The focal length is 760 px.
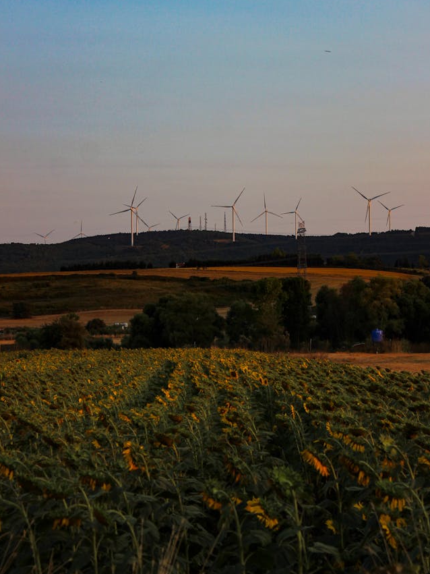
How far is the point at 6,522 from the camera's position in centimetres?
627

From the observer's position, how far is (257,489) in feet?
22.7

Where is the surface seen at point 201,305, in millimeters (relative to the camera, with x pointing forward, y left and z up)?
(75942, 1384, -1904)

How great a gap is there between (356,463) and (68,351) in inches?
1997

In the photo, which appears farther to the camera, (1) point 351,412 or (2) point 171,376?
(2) point 171,376

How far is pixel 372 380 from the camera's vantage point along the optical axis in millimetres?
20400

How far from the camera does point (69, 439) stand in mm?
10525

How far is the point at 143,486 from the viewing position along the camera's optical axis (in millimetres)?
7840

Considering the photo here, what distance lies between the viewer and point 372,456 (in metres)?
8.77

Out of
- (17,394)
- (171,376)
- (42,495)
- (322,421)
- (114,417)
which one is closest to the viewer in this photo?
(42,495)

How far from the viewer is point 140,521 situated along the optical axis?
22.3 ft

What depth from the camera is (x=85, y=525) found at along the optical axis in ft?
19.8

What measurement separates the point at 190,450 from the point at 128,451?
2513 mm

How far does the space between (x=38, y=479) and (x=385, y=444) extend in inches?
128

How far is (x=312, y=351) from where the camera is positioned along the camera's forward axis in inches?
2797

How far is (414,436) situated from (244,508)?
3313 millimetres

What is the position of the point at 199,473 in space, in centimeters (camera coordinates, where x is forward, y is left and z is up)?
(879, 18, -217)

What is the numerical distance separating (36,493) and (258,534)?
1.89 m

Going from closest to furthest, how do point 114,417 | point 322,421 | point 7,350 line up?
point 322,421, point 114,417, point 7,350

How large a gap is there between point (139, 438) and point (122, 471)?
136 inches

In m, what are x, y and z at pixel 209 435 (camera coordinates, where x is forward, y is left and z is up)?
(10.50, 0.08, -2.06)

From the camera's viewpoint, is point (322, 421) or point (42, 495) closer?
point (42, 495)

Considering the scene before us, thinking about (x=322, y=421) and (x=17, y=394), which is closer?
(x=322, y=421)
